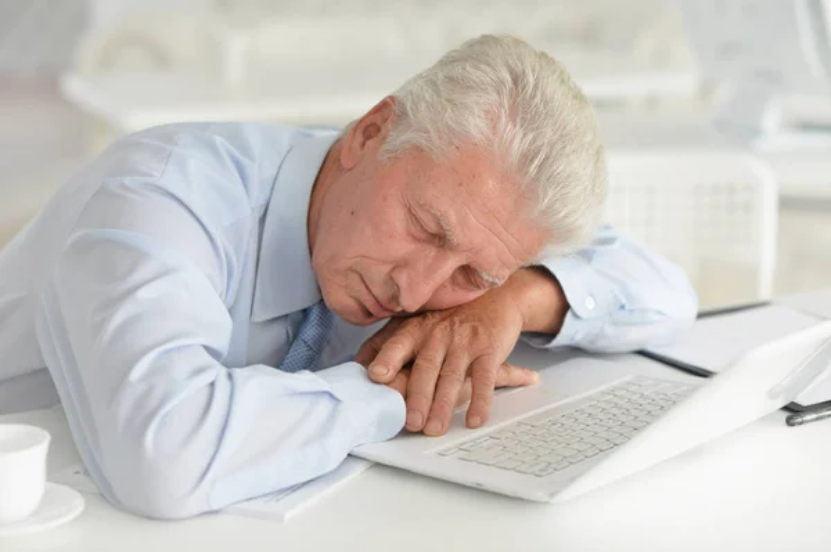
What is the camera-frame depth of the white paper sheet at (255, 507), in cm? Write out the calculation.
Edge pixels: (50, 477), (366, 469)
Physical size parallel to the image plane: about 30.1 cm
Apparent size = sqrt((366 - 50)^2 + (477 - 469)^2) = 316 px
Focal length: about 1150 px
Depth = focal length * physical size / apparent size = 1150 * 30.1 / 316 = 109.5 cm
